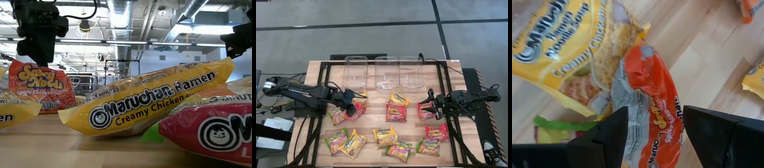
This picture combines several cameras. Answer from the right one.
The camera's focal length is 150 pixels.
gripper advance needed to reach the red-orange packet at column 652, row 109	2.0 cm
